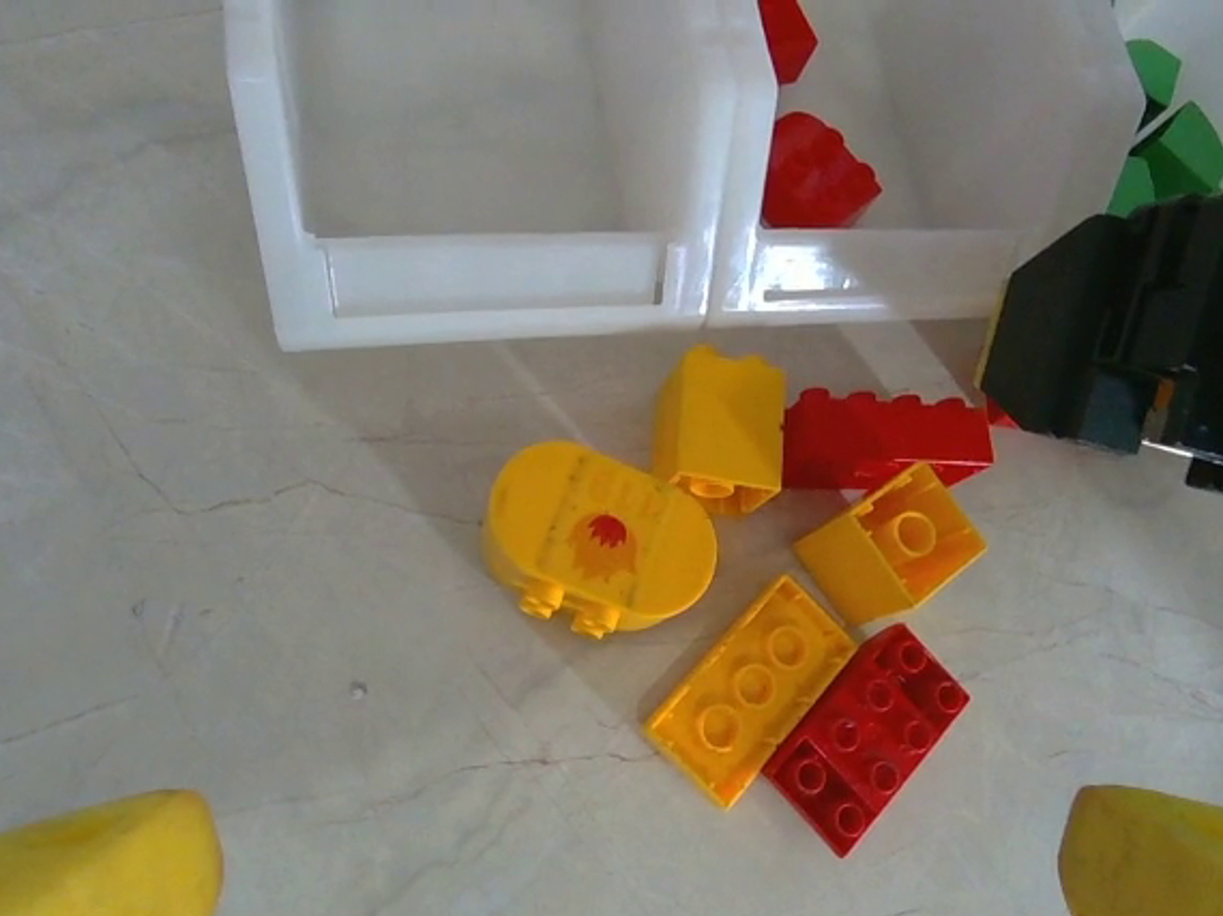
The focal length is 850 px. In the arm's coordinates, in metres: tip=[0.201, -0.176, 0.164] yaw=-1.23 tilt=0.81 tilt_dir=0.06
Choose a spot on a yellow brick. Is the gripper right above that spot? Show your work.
Yellow brick: pixel (741, 702)
Going straight down, the gripper lands at: (483, 812)
Gap right in the picture: about 0.071 m
Gap up in the picture: about 0.029 m
Picture right, in the arm's axes = (cos(yaw), sin(yaw)) = (cos(-1.23), sin(-1.23)) = (0.334, -0.942)
Picture up, in the arm's axes = (-sin(yaw), cos(yaw)) = (0.942, 0.334)
Move = gap right * picture right + gap up * picture up = 0.071 * (0.334, -0.942) + 0.029 * (0.942, 0.334) = (0.051, -0.057) m
Goal = tip + move = (0.201, -0.176) + (0.051, -0.057) = (0.252, -0.233) m
Distance to move = sqrt(0.051^2 + (-0.057)^2) = 0.076 m
Lined up (within 0.02 m)? 0.076 >= 0.02, so no
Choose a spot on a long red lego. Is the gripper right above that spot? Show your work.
Long red lego: pixel (850, 440)
Going straight down, the gripper lands at: (483, 812)
Gap right in the picture: about 0.100 m
Gap up in the picture: about 0.105 m
Picture right, in the arm's axes = (cos(yaw), sin(yaw)) = (cos(-1.23), sin(-1.23)) = (0.334, -0.942)
Picture up, in the arm's axes = (-sin(yaw), cos(yaw)) = (0.942, 0.334)
Move = gap right * picture right + gap up * picture up = 0.100 * (0.334, -0.942) + 0.105 * (0.942, 0.334) = (0.132, -0.059) m
Goal = tip + move = (0.201, -0.176) + (0.132, -0.059) = (0.333, -0.235) m
Distance to move = sqrt(0.132^2 + (-0.059)^2) = 0.145 m
Lined up (within 0.02 m)? 0.145 >= 0.02, so no
